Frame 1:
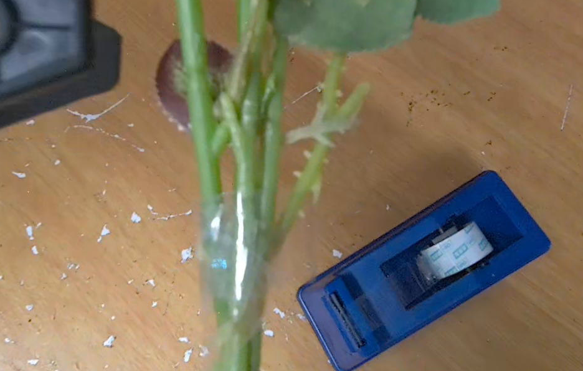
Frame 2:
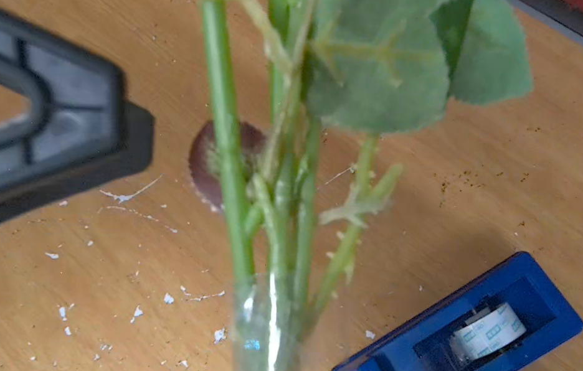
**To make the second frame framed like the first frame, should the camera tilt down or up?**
Down.

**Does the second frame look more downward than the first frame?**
No.

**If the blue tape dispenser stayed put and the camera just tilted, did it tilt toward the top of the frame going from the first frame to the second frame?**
Yes.

